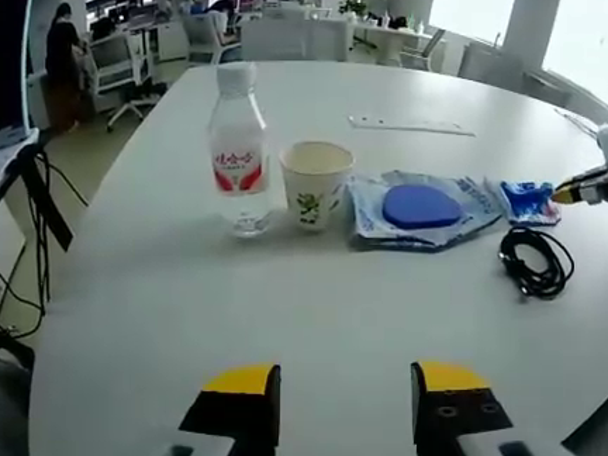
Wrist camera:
[request] does pixel (428, 294) exceed 600mm in distance from the camera
[reply] No
[request] Camera distance of pixel (227, 99)? A rough figure will do.
[reply] 227mm
[request] What is the depth value of the round white table at (311, 324)? A rough figure will do.
[reply] 246mm
[request] distance camera the blue disc at (418, 209)
A rough figure will do.
[reply] 343mm
[request] What's the z-distance of pixel (163, 396) from the camera? A rough figure will do.
[reply] 191mm
